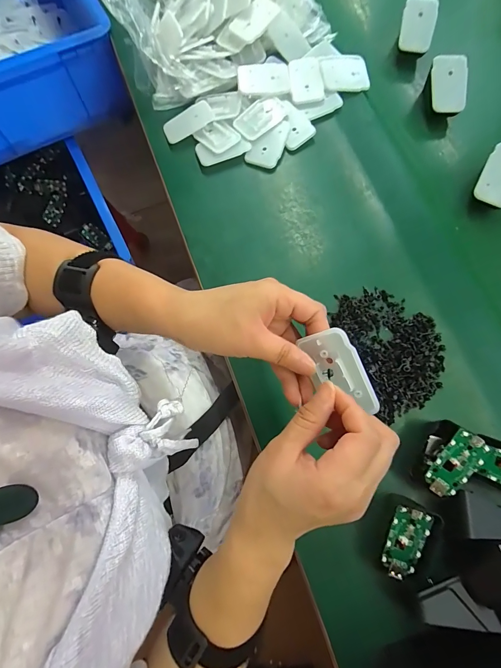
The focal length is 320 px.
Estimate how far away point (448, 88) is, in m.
0.401
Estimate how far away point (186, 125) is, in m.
0.438
